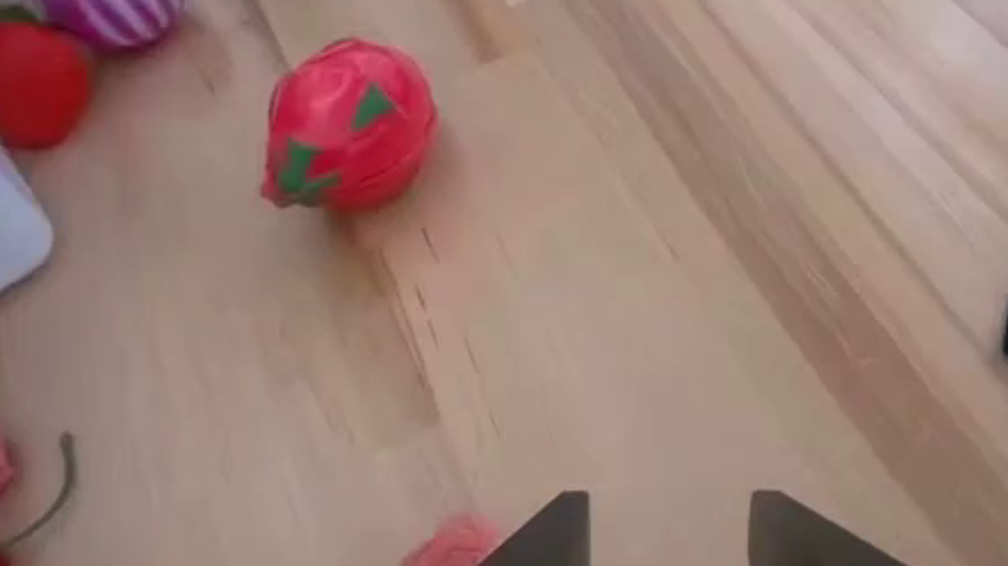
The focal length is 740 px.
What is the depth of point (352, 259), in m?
0.259
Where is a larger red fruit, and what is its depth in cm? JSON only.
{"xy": [350, 122], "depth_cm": 23.0}
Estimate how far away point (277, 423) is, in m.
0.233
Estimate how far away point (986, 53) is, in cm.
28.7
